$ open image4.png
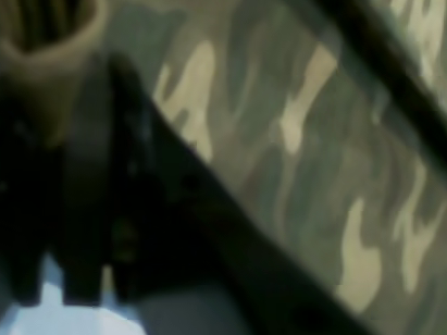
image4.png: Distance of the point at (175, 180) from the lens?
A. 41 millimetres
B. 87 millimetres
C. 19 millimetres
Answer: B
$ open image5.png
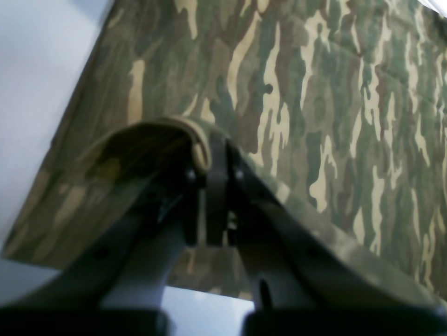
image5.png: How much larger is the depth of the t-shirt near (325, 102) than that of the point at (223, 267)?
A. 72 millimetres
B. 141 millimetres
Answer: A
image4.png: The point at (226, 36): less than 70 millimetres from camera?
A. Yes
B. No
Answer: B
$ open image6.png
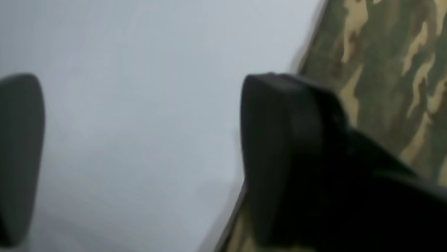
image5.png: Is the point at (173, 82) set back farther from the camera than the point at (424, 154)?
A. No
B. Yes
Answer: A
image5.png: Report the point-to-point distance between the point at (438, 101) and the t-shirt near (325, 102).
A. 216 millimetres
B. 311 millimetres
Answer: A
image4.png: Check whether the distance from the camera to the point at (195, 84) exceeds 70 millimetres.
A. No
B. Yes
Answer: B
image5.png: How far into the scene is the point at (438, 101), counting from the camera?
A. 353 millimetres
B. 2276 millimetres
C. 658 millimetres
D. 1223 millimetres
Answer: A
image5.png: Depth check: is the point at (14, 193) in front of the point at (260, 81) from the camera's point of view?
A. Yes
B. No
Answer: A
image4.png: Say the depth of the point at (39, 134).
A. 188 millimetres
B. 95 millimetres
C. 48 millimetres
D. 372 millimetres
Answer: B
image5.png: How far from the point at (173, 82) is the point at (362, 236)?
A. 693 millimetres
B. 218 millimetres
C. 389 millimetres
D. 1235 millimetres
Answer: B
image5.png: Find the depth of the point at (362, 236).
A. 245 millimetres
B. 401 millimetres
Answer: A
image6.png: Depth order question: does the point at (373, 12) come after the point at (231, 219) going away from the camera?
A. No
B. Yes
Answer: B
